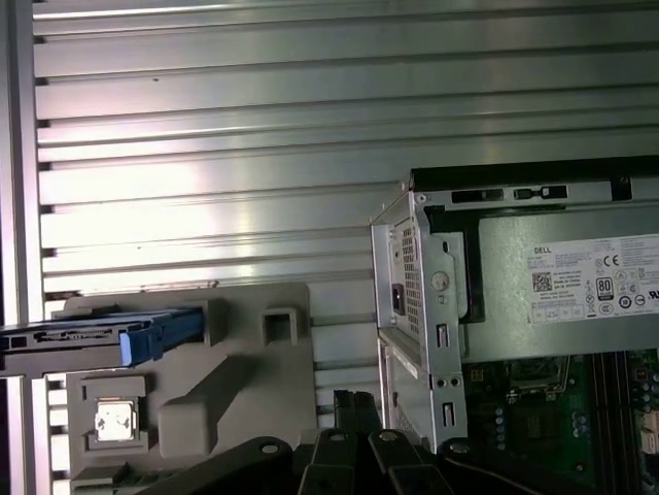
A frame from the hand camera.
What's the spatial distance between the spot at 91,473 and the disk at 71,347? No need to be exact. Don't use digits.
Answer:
one hundred ninety-five millimetres
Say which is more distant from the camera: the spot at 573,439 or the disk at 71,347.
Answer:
the spot at 573,439
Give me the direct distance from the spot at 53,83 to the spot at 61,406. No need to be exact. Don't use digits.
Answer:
two hundred ninety-six millimetres
